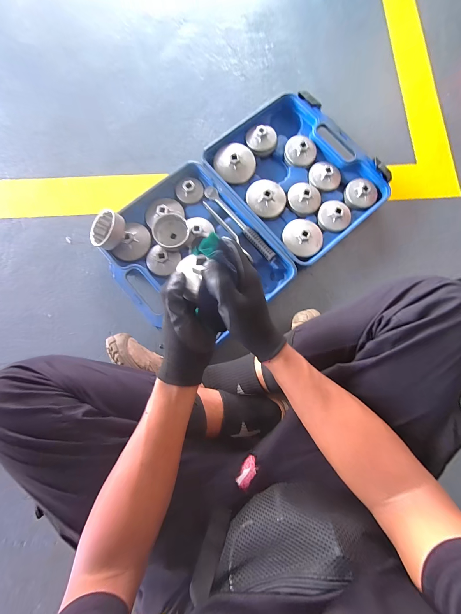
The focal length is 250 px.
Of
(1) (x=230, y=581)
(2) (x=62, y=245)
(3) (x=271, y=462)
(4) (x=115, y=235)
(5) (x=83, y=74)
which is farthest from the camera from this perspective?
(5) (x=83, y=74)

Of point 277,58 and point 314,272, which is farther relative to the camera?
point 277,58

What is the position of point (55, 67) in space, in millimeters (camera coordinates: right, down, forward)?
(-468, -638, 655)

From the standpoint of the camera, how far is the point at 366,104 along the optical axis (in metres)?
0.68

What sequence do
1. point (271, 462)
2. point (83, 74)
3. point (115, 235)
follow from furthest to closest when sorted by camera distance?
point (83, 74)
point (115, 235)
point (271, 462)

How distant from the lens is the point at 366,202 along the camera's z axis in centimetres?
59.5

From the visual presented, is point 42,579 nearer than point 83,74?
Yes

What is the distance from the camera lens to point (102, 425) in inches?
12.87

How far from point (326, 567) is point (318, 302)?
462 millimetres

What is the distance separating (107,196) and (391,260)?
73.0cm

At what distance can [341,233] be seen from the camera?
583 mm

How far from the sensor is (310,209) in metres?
0.59

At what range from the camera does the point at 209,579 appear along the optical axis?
11.72 inches

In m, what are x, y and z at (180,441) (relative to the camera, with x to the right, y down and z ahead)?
(-0.067, 0.179, 0.327)

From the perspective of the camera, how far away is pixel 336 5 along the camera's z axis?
73.0 cm

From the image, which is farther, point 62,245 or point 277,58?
point 277,58

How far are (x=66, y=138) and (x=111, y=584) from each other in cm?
86.0

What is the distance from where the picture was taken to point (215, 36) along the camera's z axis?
0.71 m

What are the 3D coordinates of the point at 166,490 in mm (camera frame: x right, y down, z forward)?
(-81, 232, 311)

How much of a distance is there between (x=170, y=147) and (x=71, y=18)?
20.44 inches

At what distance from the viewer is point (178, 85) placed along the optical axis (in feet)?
2.21

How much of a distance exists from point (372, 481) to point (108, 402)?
35.1 cm

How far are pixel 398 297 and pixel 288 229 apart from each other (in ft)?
1.00
